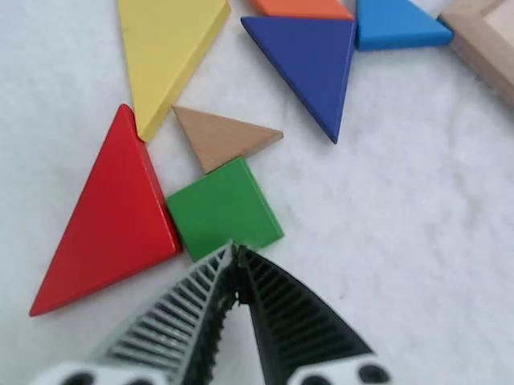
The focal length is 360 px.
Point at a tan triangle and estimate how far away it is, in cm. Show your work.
Position in the image: (220, 139)
Endpoints: (217, 167), (229, 119)
Apparent size = √((229 - 217)² + (167 - 119)²) = 49 px
Real size ≈ 1.9 cm
Depth = focal length · real size / apparent size = 360 · 1.9 / 49 = 14.0 cm
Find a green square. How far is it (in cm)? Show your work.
Position in the image: (223, 208)
Endpoints: (182, 238), (262, 196)
Apparent size = √((262 - 182)² + (238 - 196)²) = 90 px
Real size ≈ 3.2 cm
Depth = focal length · real size / apparent size = 360 · 3.2 / 90 = 12.8 cm
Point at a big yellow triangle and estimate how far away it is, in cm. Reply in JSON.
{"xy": [169, 34], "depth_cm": 14.3}
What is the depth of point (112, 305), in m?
0.14
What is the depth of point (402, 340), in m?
0.12
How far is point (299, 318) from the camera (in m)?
0.09
